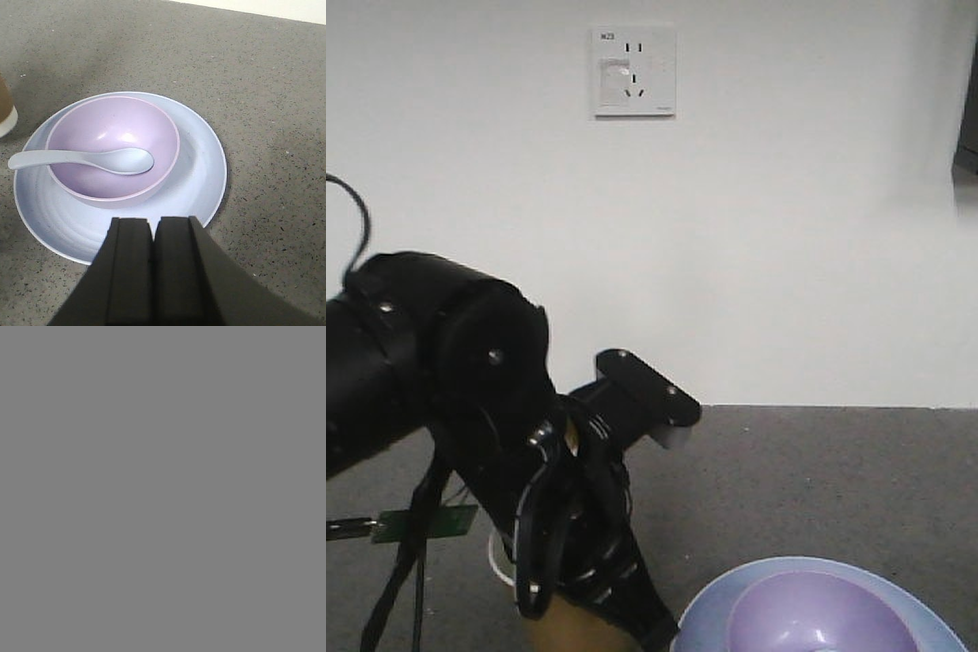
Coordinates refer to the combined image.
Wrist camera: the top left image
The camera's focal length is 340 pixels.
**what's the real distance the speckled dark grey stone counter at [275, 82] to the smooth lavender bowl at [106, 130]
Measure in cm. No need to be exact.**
approximately 25 cm

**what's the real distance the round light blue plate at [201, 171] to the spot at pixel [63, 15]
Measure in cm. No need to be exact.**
approximately 41 cm

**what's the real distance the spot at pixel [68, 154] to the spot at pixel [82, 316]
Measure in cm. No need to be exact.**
approximately 27 cm

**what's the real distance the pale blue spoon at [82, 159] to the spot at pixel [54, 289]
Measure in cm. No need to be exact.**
approximately 12 cm

